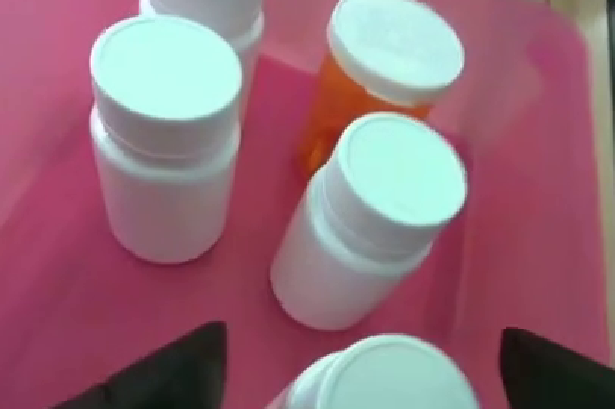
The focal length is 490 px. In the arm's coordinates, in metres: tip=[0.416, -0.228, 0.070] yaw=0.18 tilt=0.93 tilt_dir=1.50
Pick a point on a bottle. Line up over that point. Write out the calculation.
Bottle: at (387, 191)
Going straight down, the gripper lands at: (372, 352)
Error right in the picture ≈ 0.002 m
Error up in the picture ≈ 0.038 m
Picture right, in the arm's axes = (cos(yaw), sin(yaw)) = (cos(0.18), sin(0.18)) = (0.984, 0.179)
Picture up, in the arm's axes = (-sin(yaw), cos(yaw)) = (-0.179, 0.984)
Move = error right × picture right + error up × picture up = 0.002 × (0.984, 0.179) + 0.038 × (-0.179, 0.984) = (-0.005, 0.038) m
New position = tip + move = (0.416, -0.228) + (-0.005, 0.038) = (0.411, -0.190) m
Distance to move = √((-0.005)² + 0.038²) = 0.038 m
Lined up before moving (within 0.02 m)? 0.038 ≥ 0.02, so no
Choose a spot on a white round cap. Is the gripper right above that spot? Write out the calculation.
White round cap: at (393, 41)
Going straight down, the gripper lands at: (372, 352)
Error right in the picture ≈ 0.007 m
Error up in the picture ≈ 0.097 m
Picture right, in the arm's axes = (cos(yaw), sin(yaw)) = (cos(0.18), sin(0.18)) = (0.984, 0.179)
Picture up, in the arm's axes = (-sin(yaw), cos(yaw)) = (-0.179, 0.984)
Move = error right × picture right + error up × picture up = 0.007 × (0.984, 0.179) + 0.097 × (-0.179, 0.984) = (-0.010, 0.097) m
New position = tip + move = (0.416, -0.228) + (-0.010, 0.097) = (0.406, -0.131) m
Distance to move = √((-0.010)² + 0.097²) = 0.098 m
Lined up (within 0.02 m)? 0.098 ≥ 0.02, so no
